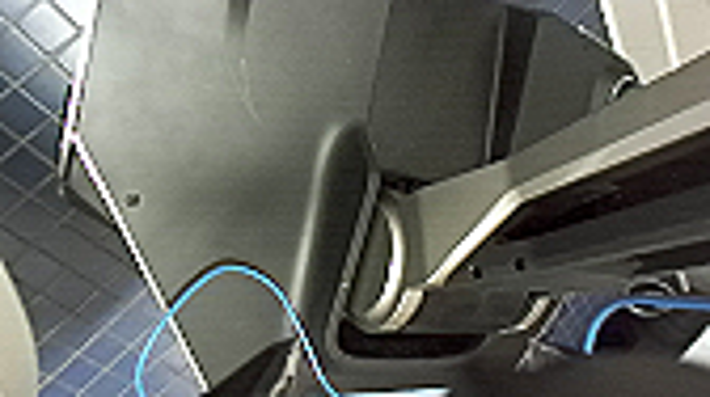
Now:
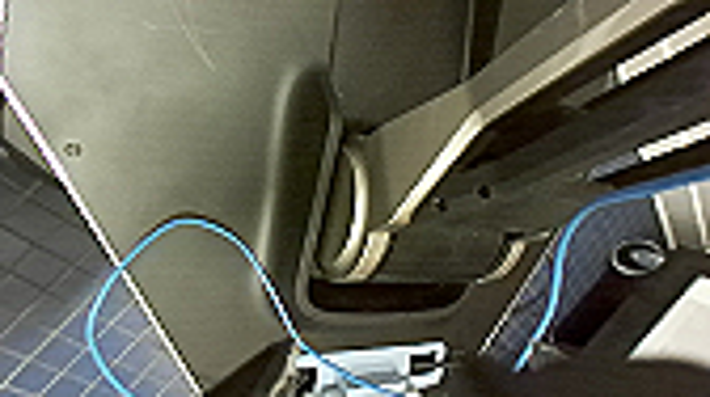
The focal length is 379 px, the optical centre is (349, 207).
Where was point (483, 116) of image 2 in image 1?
[521, 194]
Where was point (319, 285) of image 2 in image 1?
[347, 328]
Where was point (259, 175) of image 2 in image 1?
[298, 224]
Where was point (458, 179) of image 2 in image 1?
[494, 250]
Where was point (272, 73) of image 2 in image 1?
[315, 130]
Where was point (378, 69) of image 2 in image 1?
[410, 123]
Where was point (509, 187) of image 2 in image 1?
[544, 263]
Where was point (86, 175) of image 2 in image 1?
[142, 223]
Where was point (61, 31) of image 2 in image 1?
[131, 94]
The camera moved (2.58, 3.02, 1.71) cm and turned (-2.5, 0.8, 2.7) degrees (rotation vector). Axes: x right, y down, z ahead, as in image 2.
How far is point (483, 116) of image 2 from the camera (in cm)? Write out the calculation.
Match in image 1: (521, 194)
Lens distortion: small
Without the rotation = (521, 194) rotated by (2.5, -0.8, -2.7) degrees = (514, 170)
Disparity in y = 170 − 116 = 54 px
Pixels from centre = 170 − 207 = -37 px
Depth = (focal length × move down − pixels from centre × move ahead) ÷ disparity = (379 × 3.02 − (-37) × 1.71) ÷ 54 = (1144.58 − (-63.27)) ÷ 54 = 1207.85 ÷ 54 = 22.4 cm
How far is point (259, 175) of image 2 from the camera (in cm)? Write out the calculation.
Match in image 1: (298, 224)
Lens distortion: small
Without the rotation = (298, 224) rotated by (2.5, -0.8, -2.7) degrees = (293, 210)
Disparity in y = 210 − 175 = 35 px
Pixels from centre = 210 − 207 = 3 px
Depth = (focal length × move down − pixels from centre × move ahead) ÷ disparity = (379 × 3.02 − 3 × 1.71) ÷ 35 = (1144.58 − 5.13) ÷ 35 = 1139.45 ÷ 35 = 32.6 cm
